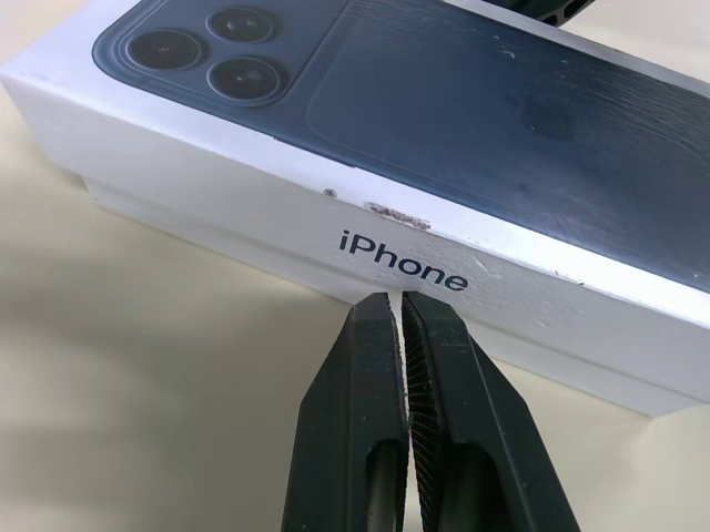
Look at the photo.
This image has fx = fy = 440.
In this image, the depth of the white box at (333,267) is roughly 10.4 centimeters.
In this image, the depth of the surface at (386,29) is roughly 11.4 centimeters.
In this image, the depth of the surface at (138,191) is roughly 10.4 centimeters.
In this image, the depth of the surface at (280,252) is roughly 10.7 centimeters.
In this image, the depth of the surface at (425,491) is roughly 6.8 centimeters.
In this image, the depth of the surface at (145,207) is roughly 11.1 centimeters.
